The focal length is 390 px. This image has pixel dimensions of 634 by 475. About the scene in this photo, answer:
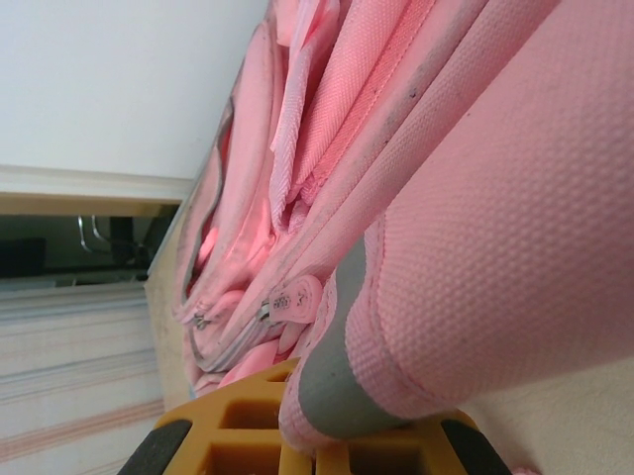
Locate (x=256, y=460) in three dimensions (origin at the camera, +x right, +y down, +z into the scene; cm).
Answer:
(-0.9, 3.5, 6.1)

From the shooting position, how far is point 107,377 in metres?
0.74

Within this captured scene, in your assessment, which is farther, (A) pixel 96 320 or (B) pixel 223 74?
(A) pixel 96 320

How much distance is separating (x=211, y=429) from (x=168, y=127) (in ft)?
1.88

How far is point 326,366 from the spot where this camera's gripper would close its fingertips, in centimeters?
4.1

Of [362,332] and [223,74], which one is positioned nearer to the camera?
[362,332]

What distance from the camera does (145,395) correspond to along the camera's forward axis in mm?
763

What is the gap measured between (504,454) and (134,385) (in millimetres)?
731

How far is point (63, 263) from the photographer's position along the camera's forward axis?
9.935ft

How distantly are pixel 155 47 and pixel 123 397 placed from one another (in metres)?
0.63

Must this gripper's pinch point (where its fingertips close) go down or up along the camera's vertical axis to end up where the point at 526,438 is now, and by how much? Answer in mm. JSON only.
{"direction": "down", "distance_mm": 79}

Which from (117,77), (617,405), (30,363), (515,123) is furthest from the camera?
(30,363)

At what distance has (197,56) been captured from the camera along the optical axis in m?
0.48

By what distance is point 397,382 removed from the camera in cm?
4.9

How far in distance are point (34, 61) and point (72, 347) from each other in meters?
0.54

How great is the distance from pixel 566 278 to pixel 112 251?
3439 millimetres

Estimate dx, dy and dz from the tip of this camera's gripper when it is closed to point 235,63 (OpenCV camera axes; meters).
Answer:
(-0.104, -0.257, 0.412)

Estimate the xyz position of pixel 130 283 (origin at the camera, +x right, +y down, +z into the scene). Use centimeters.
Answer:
(-40.7, 10.7, 85.6)

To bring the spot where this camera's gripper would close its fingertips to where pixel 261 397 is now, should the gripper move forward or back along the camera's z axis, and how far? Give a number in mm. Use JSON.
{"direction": "back", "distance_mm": 22}

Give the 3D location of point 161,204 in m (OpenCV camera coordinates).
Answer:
(-0.291, -0.059, 0.743)

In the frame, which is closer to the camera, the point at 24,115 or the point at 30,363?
the point at 24,115

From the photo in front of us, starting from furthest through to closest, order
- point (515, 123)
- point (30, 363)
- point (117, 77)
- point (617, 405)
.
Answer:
1. point (30, 363)
2. point (117, 77)
3. point (617, 405)
4. point (515, 123)

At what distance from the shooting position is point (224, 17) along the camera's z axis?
17.53 inches

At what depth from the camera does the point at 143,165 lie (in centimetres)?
62.5

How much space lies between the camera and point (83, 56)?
0.43 metres

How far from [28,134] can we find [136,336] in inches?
18.28

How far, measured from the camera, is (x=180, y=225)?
0.65m
